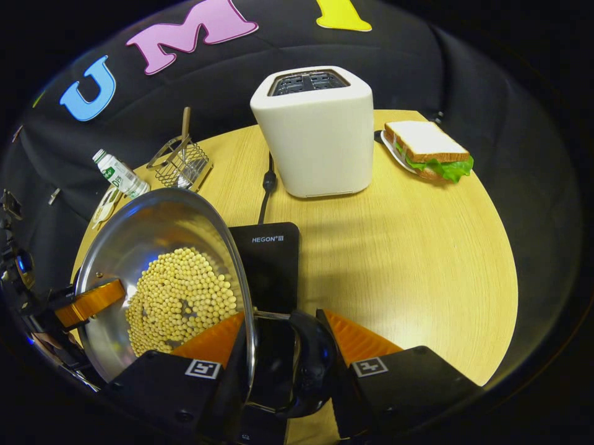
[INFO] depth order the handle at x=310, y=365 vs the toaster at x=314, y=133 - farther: toaster
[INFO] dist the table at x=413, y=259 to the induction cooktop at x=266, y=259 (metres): 0.165
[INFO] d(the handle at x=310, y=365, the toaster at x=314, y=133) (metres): 0.208
